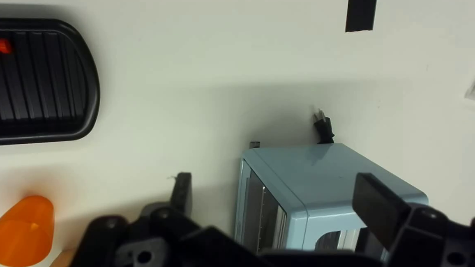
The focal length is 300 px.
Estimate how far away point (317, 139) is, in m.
0.538
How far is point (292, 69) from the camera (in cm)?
47.2
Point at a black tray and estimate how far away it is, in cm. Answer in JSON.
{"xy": [39, 81], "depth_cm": 39.4}
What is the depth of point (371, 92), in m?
0.525
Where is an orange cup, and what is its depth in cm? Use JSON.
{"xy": [19, 236], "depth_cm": 44.9}
